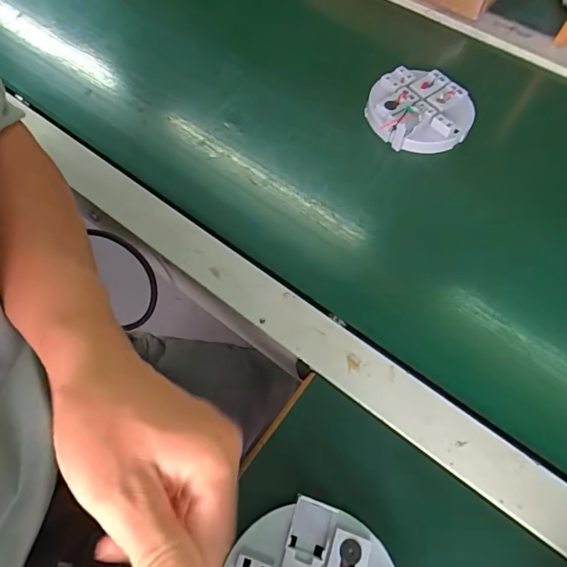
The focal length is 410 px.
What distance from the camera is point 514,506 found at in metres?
0.26

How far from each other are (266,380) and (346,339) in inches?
7.83

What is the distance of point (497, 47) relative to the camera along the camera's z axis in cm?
47.1

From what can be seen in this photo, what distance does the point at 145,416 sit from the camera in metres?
0.19

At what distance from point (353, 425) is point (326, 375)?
0.04 metres

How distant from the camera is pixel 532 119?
51.8 cm

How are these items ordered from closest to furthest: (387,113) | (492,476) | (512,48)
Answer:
(492,476) < (387,113) < (512,48)

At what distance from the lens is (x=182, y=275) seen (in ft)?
1.11

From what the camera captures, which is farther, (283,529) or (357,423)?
(357,423)

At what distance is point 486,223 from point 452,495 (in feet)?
1.76

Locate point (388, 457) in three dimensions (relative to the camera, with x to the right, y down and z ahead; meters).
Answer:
(0.070, 0.116, 0.272)

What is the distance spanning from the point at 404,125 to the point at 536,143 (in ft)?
0.92

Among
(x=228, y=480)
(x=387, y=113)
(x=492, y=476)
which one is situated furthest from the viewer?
(x=387, y=113)

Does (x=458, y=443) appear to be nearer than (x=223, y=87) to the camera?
Yes

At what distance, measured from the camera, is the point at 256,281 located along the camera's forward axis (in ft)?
1.06

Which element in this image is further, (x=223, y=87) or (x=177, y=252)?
(x=223, y=87)

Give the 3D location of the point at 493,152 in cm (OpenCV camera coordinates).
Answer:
(30.3, -18.9, 58.8)

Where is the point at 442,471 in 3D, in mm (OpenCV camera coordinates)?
(104, 123, 267)

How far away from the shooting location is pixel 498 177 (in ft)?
2.02

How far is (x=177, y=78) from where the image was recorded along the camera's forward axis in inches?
38.09

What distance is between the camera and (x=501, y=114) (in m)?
0.53

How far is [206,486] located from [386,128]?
13.22 inches

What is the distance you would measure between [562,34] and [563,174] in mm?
178
